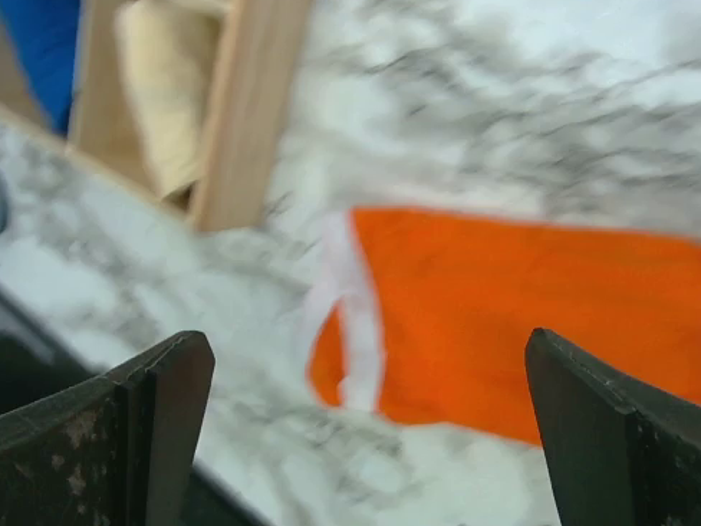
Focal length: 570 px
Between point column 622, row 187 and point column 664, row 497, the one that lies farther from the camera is point column 622, row 187.
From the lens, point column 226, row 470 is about 0.399 m away.
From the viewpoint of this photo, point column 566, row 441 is 0.112 m away.
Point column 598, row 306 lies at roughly 0.213 m from the camera.
